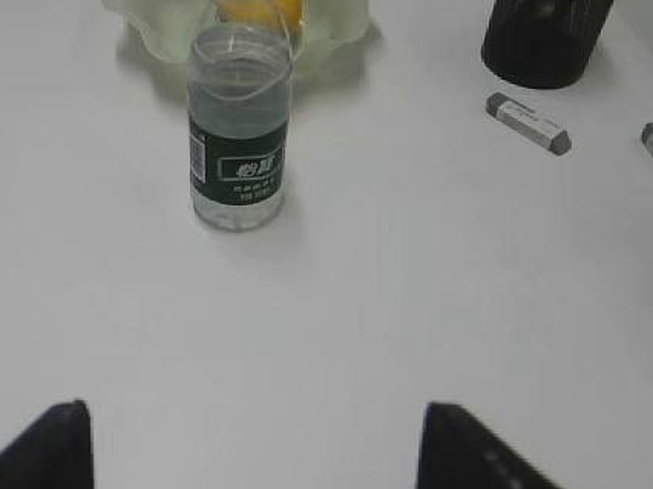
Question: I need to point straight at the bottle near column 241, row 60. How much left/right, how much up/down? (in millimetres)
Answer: left 2, up 27

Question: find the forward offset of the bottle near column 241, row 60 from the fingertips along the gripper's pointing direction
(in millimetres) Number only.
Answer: 296

